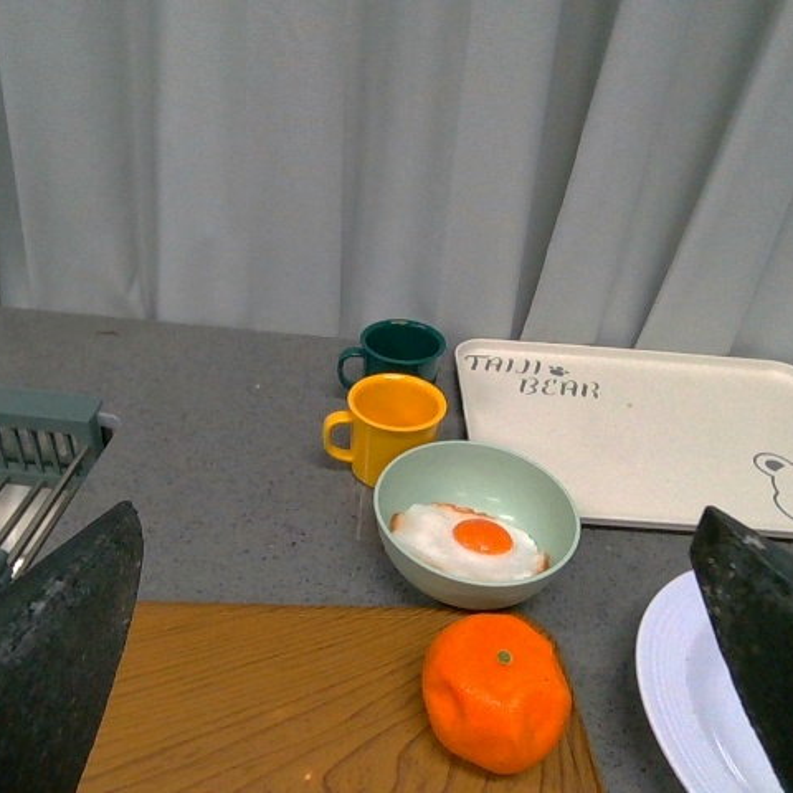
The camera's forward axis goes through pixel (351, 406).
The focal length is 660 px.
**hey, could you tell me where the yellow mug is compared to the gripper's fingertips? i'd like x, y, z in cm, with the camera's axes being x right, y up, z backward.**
(1.8, 0.1, -37.1)

